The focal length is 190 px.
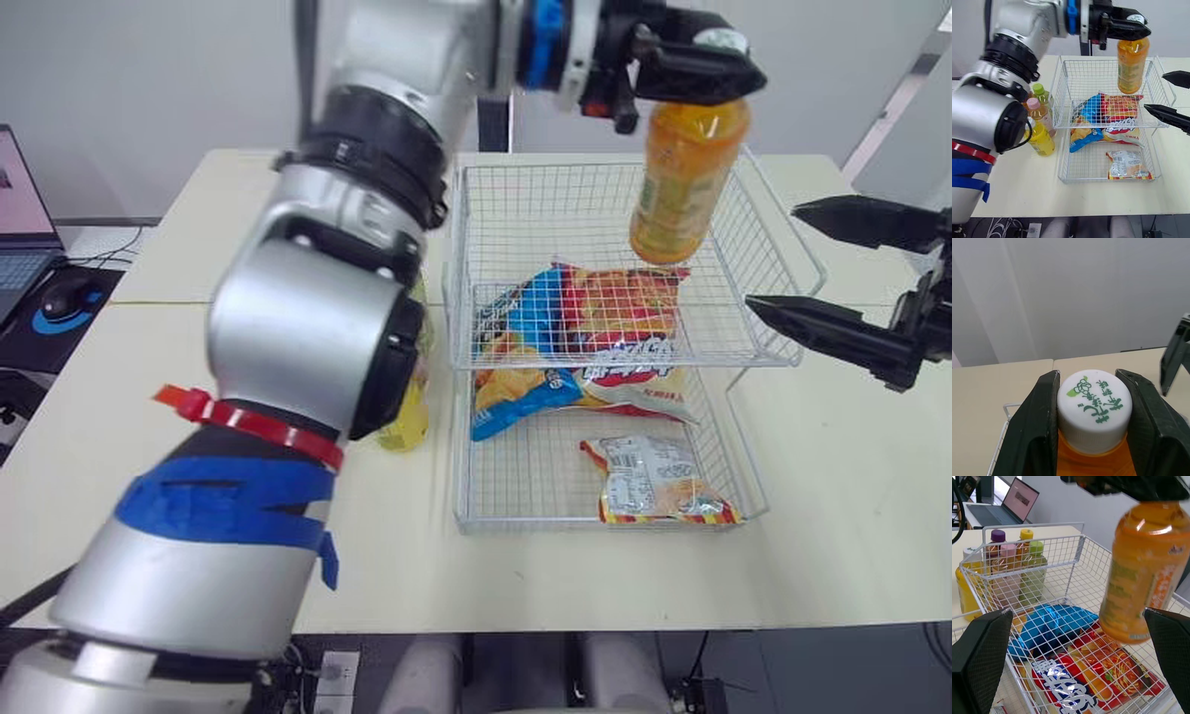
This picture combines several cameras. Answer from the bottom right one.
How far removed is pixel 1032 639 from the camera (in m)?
0.291

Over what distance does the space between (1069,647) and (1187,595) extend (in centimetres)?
66.8

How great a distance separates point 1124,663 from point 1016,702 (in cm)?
18.1

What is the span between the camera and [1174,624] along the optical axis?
0.258ft

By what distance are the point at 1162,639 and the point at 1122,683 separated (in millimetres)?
232

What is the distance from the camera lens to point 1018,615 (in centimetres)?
33.6

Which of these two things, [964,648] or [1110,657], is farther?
[1110,657]

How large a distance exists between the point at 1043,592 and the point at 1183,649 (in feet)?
1.478

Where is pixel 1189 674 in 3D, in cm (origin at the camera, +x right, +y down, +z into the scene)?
(4.2, 2.8, 6.9)

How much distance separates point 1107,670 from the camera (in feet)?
0.946

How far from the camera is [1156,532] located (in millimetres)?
139

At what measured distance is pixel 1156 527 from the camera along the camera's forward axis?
0.459 feet

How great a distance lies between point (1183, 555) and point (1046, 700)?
23.2 centimetres

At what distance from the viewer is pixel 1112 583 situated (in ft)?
0.588

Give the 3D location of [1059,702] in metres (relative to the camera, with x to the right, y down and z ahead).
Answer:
(-0.015, 0.140, 0.249)

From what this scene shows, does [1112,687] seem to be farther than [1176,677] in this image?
Yes

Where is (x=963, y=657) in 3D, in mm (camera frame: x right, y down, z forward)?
(-33, 19, 58)

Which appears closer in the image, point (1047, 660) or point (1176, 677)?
point (1176, 677)

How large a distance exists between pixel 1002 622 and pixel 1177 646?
0.073 meters

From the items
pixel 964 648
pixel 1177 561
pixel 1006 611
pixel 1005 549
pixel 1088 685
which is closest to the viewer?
pixel 964 648

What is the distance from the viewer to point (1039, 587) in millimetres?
455

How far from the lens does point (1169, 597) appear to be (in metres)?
0.172

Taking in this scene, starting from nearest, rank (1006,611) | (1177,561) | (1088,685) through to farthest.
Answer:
(1006,611) → (1177,561) → (1088,685)
